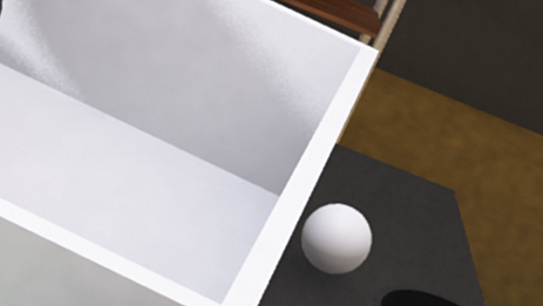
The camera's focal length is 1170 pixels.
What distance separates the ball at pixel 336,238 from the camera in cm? 70 cm
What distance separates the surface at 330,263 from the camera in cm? 71 cm
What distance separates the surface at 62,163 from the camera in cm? 71 cm
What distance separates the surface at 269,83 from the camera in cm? 77 cm
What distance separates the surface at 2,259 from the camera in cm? 39 cm
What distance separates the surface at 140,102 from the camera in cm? 79 cm
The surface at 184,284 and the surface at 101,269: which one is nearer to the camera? the surface at 101,269
